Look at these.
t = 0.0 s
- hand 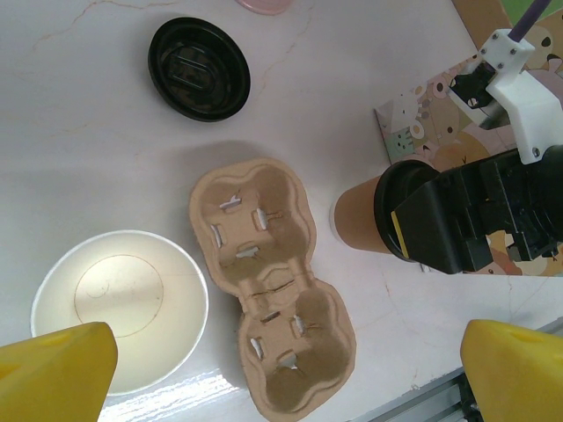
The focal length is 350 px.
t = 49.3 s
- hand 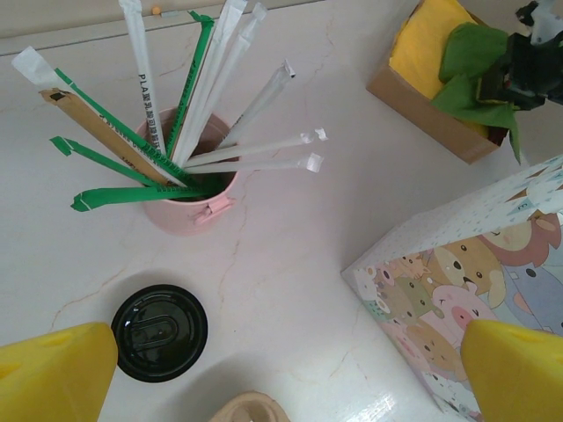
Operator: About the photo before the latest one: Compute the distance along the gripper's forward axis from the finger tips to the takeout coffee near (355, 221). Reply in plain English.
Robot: 0.214 m from the fingertips.
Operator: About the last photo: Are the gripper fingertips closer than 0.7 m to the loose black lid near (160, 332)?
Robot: Yes.
